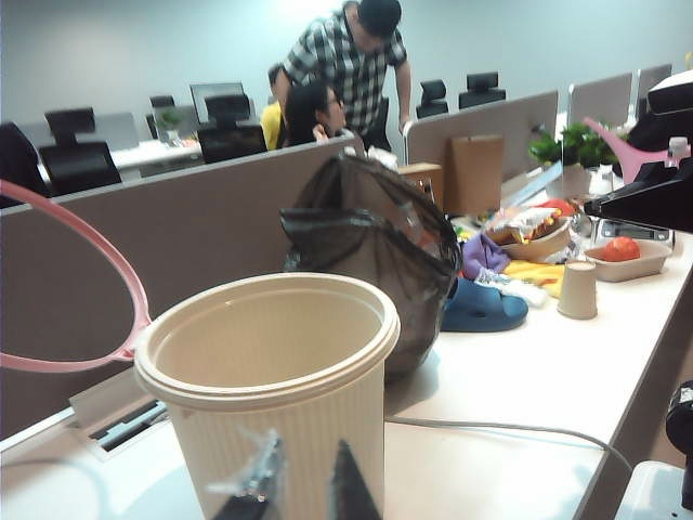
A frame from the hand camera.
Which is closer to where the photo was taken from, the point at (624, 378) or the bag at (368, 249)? the bag at (368, 249)
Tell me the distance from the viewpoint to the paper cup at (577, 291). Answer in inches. about 37.0 inches
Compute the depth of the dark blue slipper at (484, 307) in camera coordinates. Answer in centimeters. about 94.7 centimeters
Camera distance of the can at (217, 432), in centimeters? about 40.0 centimeters
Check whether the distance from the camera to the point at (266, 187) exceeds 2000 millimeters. nope
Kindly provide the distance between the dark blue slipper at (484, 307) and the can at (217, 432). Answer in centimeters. about 65.7 centimeters
